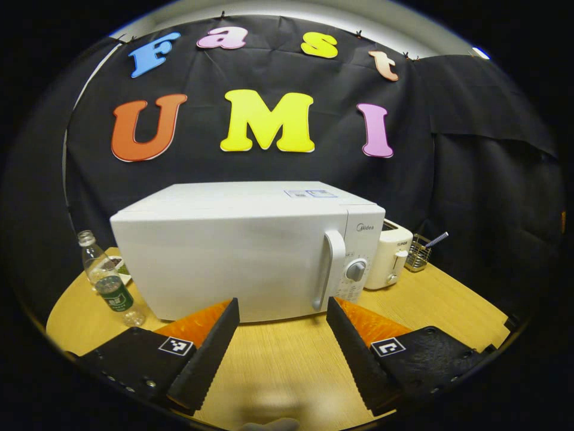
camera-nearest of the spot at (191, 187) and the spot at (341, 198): spot at (341, 198)
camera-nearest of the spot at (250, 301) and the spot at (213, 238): spot at (213, 238)
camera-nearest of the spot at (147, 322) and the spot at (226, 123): spot at (147, 322)
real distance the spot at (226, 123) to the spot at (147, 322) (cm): 68.0
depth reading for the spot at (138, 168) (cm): 48.9
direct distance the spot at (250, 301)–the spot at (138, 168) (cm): 60.5
